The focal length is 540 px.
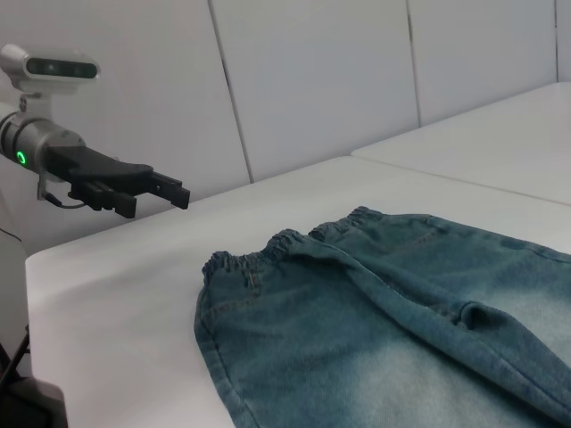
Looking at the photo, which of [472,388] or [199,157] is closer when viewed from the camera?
[472,388]

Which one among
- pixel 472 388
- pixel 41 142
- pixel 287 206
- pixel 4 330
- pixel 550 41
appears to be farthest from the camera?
pixel 550 41

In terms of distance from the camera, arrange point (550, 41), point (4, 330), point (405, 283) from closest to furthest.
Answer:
point (405, 283) → point (4, 330) → point (550, 41)

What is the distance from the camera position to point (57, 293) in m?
0.701

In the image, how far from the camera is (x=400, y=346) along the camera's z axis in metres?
0.443

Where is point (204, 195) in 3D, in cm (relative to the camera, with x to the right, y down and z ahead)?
(-15.7, -3.6, 97.9)

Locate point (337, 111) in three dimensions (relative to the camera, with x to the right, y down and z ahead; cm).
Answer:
(8.9, -20.2, 104.1)

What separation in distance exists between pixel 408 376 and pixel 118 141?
65.5cm

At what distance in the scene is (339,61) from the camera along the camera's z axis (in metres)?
1.011

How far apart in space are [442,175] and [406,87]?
32.9cm

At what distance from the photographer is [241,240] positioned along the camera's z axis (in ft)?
2.430

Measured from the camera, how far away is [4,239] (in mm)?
932

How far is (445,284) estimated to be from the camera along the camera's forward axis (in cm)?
52.1

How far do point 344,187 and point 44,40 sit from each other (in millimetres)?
501

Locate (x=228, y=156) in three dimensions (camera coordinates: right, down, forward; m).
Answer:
(-0.113, -0.107, 0.976)

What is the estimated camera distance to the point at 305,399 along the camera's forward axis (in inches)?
15.86

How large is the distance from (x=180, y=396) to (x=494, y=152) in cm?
65.1

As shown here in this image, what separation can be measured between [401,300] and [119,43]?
24.32 inches

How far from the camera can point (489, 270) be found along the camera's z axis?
52.8cm

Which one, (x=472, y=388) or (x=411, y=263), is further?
(x=411, y=263)

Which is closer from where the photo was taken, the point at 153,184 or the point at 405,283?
the point at 405,283

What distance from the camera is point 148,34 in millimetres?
857

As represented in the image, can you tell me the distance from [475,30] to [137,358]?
95.1 cm
